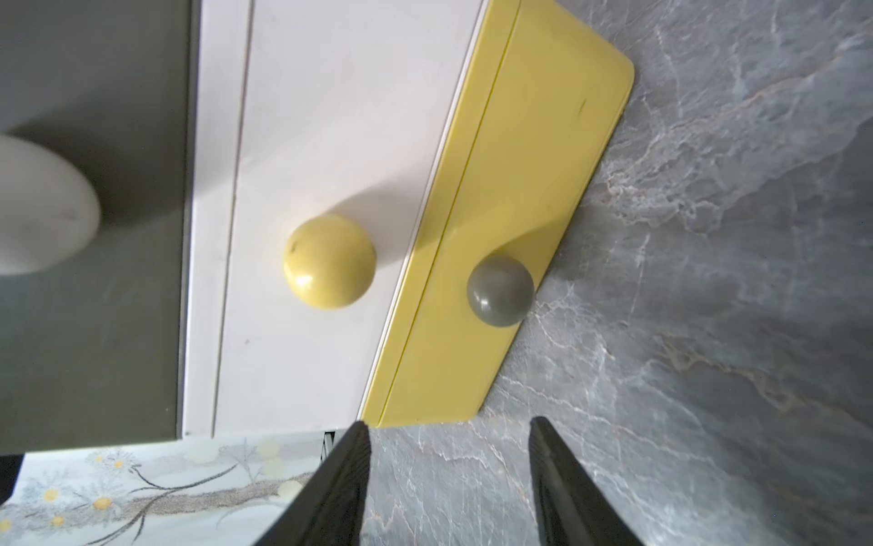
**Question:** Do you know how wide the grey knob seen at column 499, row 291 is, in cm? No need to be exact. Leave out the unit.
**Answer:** 3

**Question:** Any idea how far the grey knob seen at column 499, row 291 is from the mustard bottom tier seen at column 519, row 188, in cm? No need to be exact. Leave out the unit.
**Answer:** 4

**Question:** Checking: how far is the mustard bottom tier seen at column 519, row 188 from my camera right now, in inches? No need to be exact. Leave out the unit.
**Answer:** 5

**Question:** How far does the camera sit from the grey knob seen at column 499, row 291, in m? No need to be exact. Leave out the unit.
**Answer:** 0.12

